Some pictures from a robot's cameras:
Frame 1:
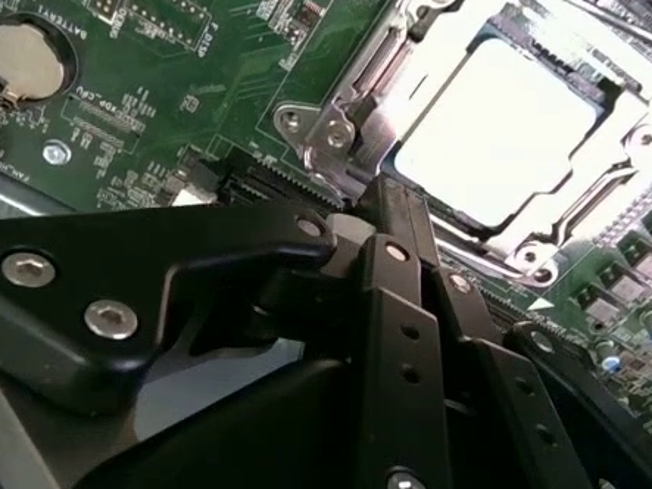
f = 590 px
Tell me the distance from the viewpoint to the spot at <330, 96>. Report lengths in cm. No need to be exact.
15 centimetres
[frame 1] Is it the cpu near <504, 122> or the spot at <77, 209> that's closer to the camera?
the cpu near <504, 122>
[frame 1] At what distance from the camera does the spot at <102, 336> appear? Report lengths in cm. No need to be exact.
7 centimetres
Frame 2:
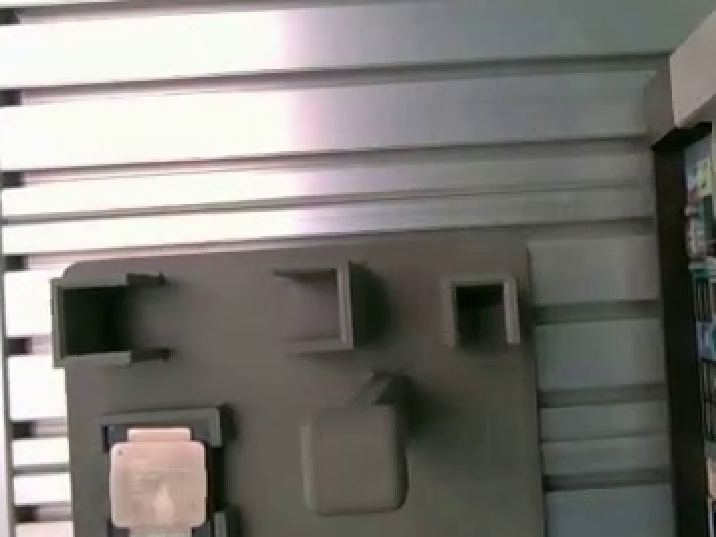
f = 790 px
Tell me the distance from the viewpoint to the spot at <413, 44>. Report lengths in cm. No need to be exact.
38 centimetres
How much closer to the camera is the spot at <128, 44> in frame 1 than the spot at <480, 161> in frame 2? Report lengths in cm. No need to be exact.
22 centimetres
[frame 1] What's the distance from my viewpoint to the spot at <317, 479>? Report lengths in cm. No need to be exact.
7 centimetres
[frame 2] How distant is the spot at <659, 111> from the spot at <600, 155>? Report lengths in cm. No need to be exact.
4 centimetres
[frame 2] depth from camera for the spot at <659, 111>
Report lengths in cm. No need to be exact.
33 centimetres
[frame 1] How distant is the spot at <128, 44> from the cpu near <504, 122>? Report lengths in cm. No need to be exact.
10 centimetres
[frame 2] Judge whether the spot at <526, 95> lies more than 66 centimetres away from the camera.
no
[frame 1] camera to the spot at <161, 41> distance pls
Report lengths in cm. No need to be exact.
15 centimetres
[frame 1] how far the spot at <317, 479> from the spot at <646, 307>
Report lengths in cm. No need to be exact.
16 centimetres
